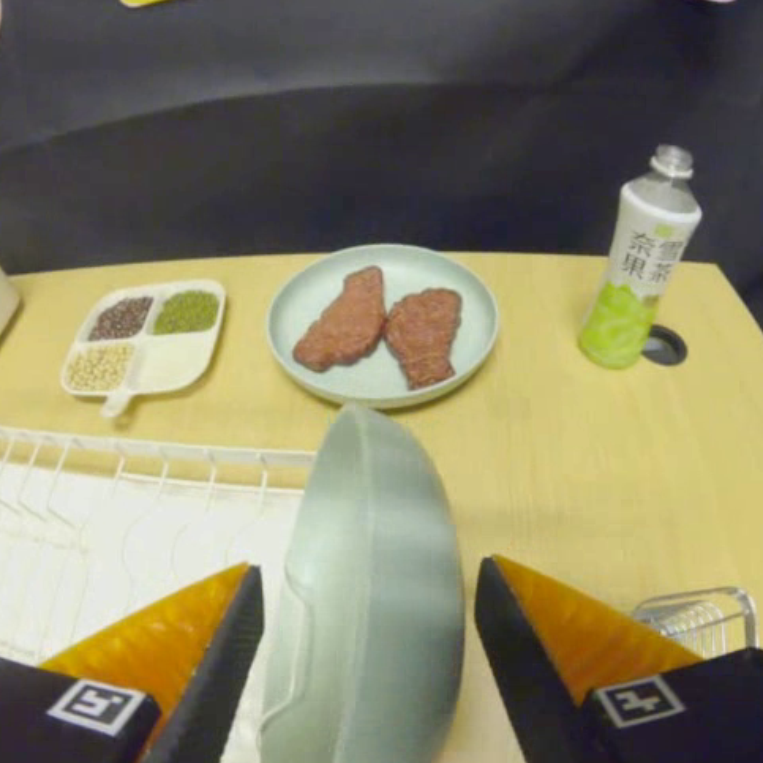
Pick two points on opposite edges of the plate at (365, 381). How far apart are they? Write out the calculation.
Physical size: about 21.9 cm
Edges: (267, 327), (496, 327)
Apparent size = 496 - 267 = 229 px
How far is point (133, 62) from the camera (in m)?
0.45
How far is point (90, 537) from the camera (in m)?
0.33
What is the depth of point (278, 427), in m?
0.41
